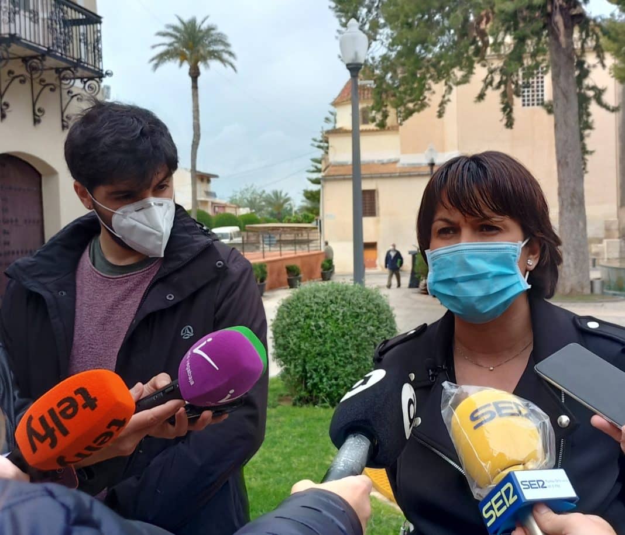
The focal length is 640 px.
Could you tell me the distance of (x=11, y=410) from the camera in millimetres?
1734

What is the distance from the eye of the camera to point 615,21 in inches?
630

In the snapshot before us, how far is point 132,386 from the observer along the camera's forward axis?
191 cm

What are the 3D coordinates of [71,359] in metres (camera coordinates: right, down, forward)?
(-0.75, 0.29, 2.01)

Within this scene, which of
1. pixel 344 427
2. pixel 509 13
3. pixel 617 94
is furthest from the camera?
pixel 617 94

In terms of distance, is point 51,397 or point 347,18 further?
point 347,18

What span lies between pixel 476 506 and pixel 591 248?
3307 centimetres

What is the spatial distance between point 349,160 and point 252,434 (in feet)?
114

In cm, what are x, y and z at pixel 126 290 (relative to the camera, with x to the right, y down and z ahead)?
(-60, 7, 208)

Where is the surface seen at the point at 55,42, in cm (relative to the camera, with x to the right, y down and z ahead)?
(-393, -343, 984)

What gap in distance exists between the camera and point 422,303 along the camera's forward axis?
724 inches

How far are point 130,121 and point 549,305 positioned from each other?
1421 millimetres

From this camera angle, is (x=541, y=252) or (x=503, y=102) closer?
(x=541, y=252)

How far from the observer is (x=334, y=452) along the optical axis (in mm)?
5398

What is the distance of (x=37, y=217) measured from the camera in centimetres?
1045

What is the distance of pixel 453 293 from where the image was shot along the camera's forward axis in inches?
75.1

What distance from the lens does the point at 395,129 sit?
35688 mm

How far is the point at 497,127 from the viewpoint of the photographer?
32.9 meters

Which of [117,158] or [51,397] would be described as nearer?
[51,397]

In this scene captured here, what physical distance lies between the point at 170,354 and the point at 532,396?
1049mm

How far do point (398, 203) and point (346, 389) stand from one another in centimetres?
2889

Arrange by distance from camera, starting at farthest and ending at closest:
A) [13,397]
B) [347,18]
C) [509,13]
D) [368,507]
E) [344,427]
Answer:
1. [347,18]
2. [509,13]
3. [13,397]
4. [344,427]
5. [368,507]

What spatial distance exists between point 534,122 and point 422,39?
61.5 feet
